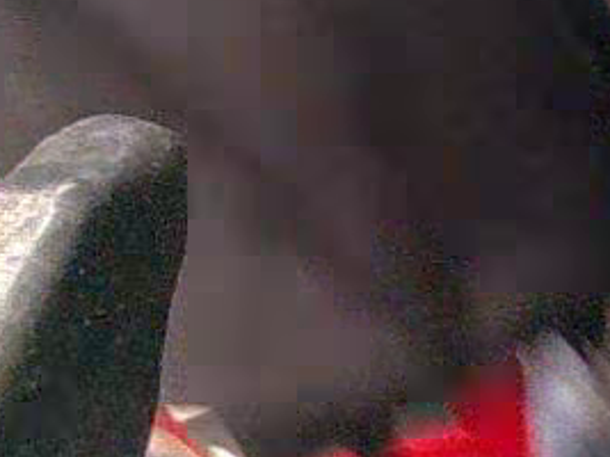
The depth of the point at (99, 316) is 0.074 meters.
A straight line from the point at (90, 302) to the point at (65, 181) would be 0.010 meters long.
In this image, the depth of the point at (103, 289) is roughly 0.075 meters.
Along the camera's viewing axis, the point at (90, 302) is 0.072 meters out.
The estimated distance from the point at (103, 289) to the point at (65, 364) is 0.008 meters.
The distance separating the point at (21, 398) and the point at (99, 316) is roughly 0.012 meters.
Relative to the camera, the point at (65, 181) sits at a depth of 0.076 meters.
